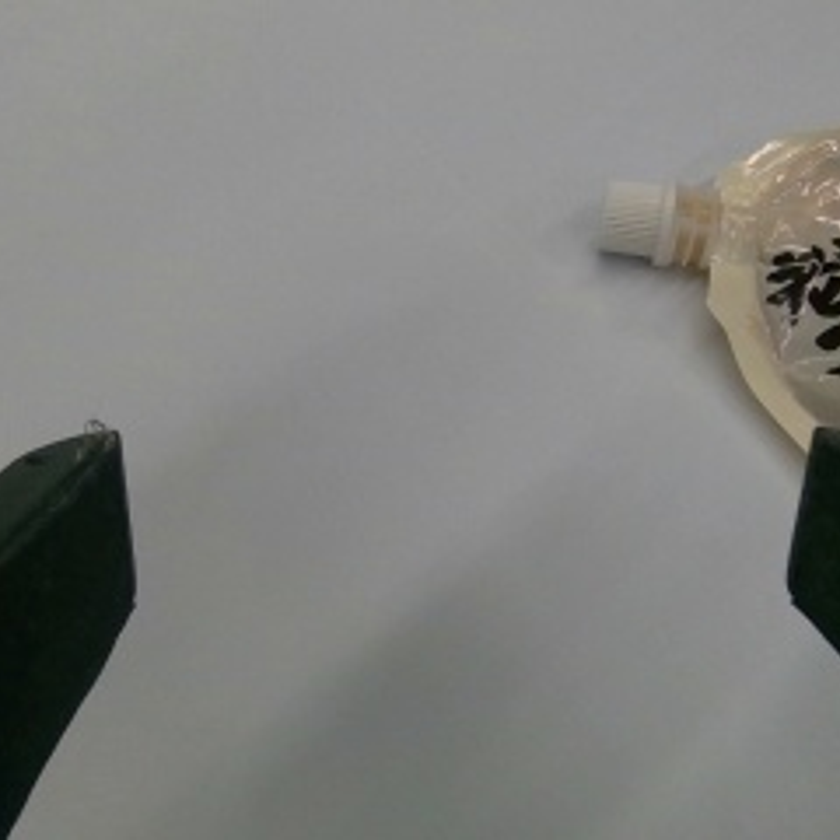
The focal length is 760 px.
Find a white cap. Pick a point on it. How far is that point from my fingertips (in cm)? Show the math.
Where the fingertips would meet: at (443, 470), depth ≈ 11.4 cm
White cap: at (638, 232), depth ≈ 18.6 cm
Ahead = object depth - fingertip depth = 18.6 - 11.4 = 7.2 cm
Right of the fingertips ≈ 5.4 cm
Down from the fingertips ≈ -5.3 cm
Distance = √(ahead² + right² + down²) = √(7.2² + 5.4² + (-5.3)²) = 10.4 cm
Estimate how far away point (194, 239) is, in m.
0.224
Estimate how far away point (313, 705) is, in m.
0.146
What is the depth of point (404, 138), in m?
0.235
